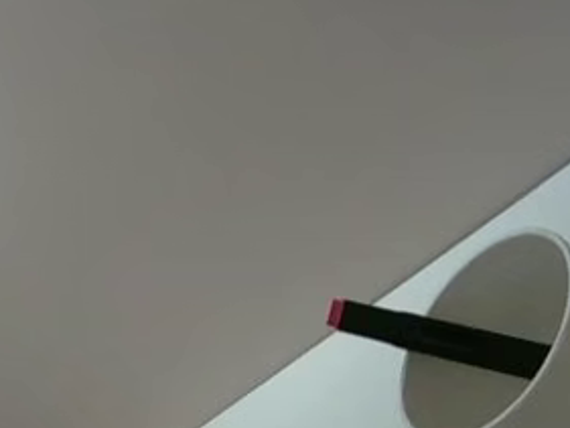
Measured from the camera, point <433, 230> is 58.5 centimetres away.
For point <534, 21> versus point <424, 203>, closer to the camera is point <534, 21>.
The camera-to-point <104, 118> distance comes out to 55.2 centimetres.
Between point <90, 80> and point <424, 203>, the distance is 24.1 centimetres.
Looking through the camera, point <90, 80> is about 52.9 centimetres away.
